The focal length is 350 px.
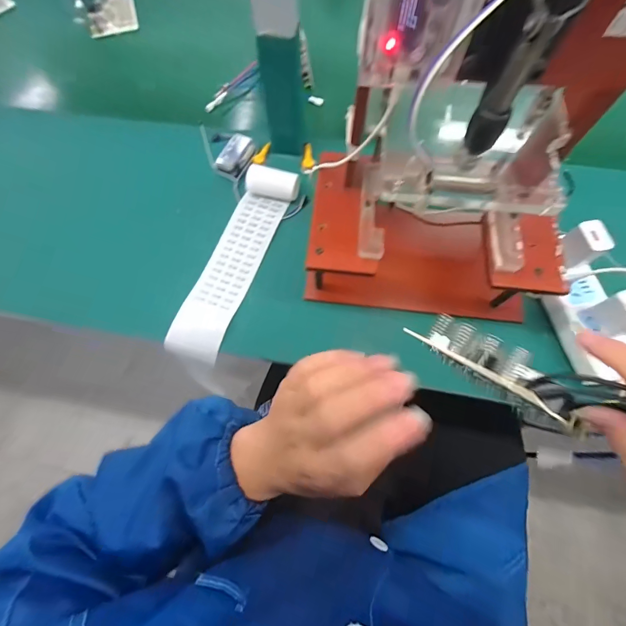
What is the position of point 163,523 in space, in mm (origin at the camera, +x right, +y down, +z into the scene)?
(-114, 156, 279)

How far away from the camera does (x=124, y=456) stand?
34.3 cm

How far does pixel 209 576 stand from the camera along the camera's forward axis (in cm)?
29.0

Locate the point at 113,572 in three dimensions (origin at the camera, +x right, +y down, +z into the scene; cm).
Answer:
(-17.4, 22.1, 32.2)

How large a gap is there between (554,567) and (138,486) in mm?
1178

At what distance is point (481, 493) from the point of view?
48.2cm

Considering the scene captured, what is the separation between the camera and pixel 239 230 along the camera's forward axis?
18.14 inches

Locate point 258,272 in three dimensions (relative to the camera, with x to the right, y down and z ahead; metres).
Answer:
(-0.072, -0.056, 0.444)

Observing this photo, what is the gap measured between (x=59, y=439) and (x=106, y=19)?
3.912 feet

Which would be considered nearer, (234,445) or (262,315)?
(234,445)

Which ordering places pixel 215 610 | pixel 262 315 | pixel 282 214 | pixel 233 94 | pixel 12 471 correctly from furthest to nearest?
1. pixel 12 471
2. pixel 233 94
3. pixel 282 214
4. pixel 262 315
5. pixel 215 610

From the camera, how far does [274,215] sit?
0.472 meters

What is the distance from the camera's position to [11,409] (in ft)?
3.834

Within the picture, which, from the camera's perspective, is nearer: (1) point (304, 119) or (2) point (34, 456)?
(1) point (304, 119)

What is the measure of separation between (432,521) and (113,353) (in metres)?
1.139

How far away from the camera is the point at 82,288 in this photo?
1553 millimetres

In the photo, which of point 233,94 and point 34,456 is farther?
point 34,456

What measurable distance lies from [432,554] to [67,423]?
1211 mm

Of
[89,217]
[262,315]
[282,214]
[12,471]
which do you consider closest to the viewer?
[262,315]

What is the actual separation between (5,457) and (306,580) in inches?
49.47

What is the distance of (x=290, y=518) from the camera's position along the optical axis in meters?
0.406

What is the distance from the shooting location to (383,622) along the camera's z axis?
0.325 metres

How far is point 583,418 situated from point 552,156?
19.9 cm
